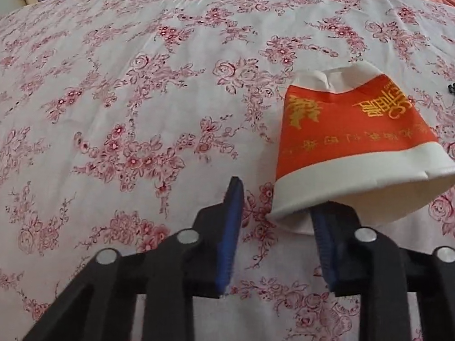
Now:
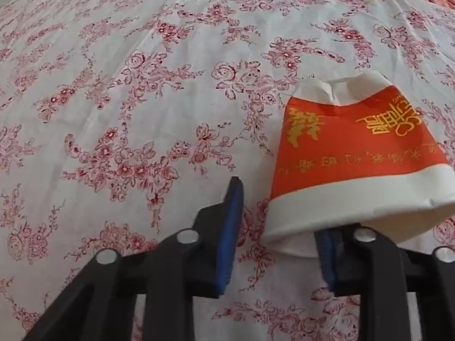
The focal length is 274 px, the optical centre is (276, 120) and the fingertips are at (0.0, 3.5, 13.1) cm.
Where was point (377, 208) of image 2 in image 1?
[377, 179]
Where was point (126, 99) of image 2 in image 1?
[132, 97]
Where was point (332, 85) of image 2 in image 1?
[328, 75]
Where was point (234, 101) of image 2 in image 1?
[235, 95]
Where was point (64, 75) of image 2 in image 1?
[70, 79]
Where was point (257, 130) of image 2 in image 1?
[257, 121]
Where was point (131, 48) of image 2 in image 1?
[134, 50]
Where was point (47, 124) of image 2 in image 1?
[56, 125]
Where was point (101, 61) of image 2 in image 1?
[106, 64]
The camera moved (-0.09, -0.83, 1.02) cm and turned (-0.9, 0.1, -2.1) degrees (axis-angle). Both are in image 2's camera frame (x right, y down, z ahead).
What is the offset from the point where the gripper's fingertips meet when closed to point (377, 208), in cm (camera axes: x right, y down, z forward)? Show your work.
In image 1: (377, 179)
Lens distortion: too large to triangulate
Depth by eye ~ 8.1 cm
Right of the camera ~ 3.3 cm
Down from the camera ~ 2.9 cm
From the fingertips = (right, down, depth) - fingertips = (3.3, 2.9, 8.1) - (0.0, 3.5, 13.1) = (3.3, -0.6, -5.0) cm
Is that point where the fingertips would close? no
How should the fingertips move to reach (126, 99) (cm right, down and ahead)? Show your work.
In image 1: (132, 97)
Lens distortion: significant, but it mostly cancels in the depth
With the camera's turn undone = (132, 97) rotated by (0.9, -0.1, 2.1) degrees = (132, 87)
Parallax in y = 87 - 99 = -12 px
Pixels from centre = 87 - 120 = -33 px
Depth = (focal length * move down - pixels from centre * move ahead) / parallax = (274 * (-0.83) - (-33) * 1.02) / (-12) = (-227.42 - (-33.66)) / (-12) = -193.76 / (-12) = 16.1 cm
Right of the camera ~ -9.9 cm
Down from the camera ~ -1.4 cm
From the fingertips = (right, down, depth) - fingertips = (-9.9, -1.4, 16.1) - (0.0, 3.5, 13.1) = (-9.9, -4.9, 3.0) cm
Is that point where the fingertips would close? no
